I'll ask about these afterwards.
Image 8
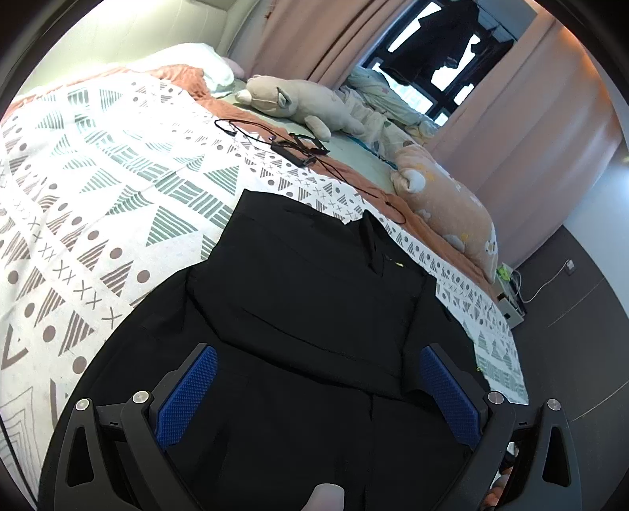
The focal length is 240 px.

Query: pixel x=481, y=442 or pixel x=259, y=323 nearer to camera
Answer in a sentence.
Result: From the camera's viewpoint, the closer of pixel x=481, y=442 and pixel x=259, y=323 is pixel x=481, y=442.
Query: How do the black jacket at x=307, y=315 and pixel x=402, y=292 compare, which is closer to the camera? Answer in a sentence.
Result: Between the black jacket at x=307, y=315 and pixel x=402, y=292, the lens is nearest to the black jacket at x=307, y=315.
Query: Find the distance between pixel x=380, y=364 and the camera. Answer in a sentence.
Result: The camera is separated from pixel x=380, y=364 by 28.4 cm.
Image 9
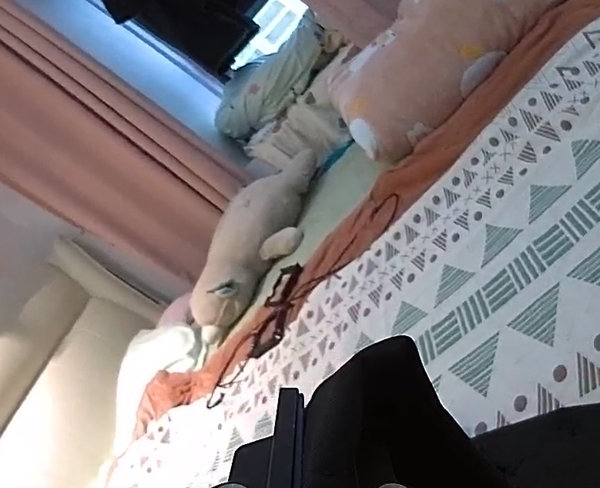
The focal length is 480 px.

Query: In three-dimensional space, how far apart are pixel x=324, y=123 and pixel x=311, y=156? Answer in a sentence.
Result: The actual distance between pixel x=324, y=123 and pixel x=311, y=156 is close to 16.9 cm.
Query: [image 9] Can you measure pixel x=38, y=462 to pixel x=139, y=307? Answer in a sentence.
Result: Taking depth into account, pixel x=38, y=462 and pixel x=139, y=307 are 85.4 cm apart.
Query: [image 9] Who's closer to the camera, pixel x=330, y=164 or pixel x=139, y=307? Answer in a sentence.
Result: Of pixel x=330, y=164 and pixel x=139, y=307, the lower depth value goes to pixel x=330, y=164.
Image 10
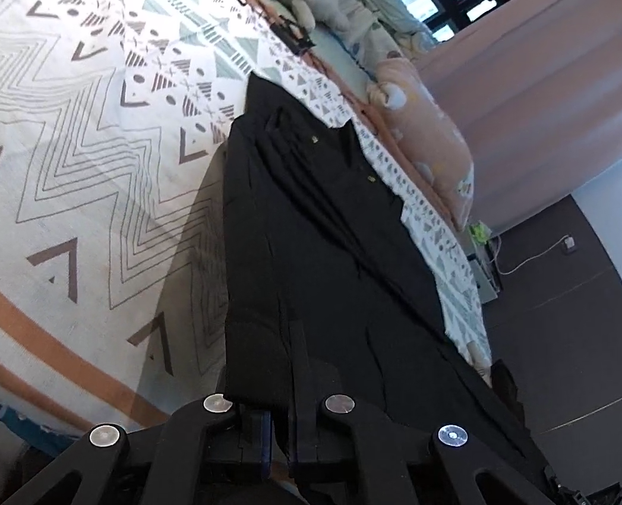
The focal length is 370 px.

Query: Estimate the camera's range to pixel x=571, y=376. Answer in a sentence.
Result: The image puts pixel x=571, y=376 at a depth of 142.6 cm.
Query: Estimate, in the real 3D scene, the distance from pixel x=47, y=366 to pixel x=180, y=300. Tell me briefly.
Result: Straight-line distance, pixel x=47, y=366 to pixel x=180, y=300: 12.1 cm.
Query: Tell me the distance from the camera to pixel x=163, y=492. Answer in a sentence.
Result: The camera's distance to pixel x=163, y=492 comes out to 5.1 cm.
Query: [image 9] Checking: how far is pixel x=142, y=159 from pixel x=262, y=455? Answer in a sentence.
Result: Measured in 3D, the distance from pixel x=142, y=159 to pixel x=262, y=455 is 173.6 cm.
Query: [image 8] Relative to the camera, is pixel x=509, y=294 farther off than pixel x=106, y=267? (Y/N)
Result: Y
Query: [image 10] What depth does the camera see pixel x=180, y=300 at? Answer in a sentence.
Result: The scene depth at pixel x=180, y=300 is 26.7 cm.
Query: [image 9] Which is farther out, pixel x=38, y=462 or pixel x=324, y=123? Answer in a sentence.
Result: Depth comparison of pixel x=38, y=462 and pixel x=324, y=123: the farther is pixel x=324, y=123.
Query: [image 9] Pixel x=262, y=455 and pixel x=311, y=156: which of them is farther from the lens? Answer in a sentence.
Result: Comparing pixel x=311, y=156 and pixel x=262, y=455, the more distant object is pixel x=311, y=156.
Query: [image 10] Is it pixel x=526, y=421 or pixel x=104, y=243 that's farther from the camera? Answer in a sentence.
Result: Comparing pixel x=526, y=421 with pixel x=104, y=243, the object at greater depth is pixel x=526, y=421.
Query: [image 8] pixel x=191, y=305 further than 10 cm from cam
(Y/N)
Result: Y
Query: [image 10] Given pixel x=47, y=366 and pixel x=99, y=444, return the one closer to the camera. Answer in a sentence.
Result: Of pixel x=47, y=366 and pixel x=99, y=444, the lower depth value goes to pixel x=99, y=444.
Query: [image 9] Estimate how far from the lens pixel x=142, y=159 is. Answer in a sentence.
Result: Pixel x=142, y=159 has a depth from the camera of 169.3 cm.
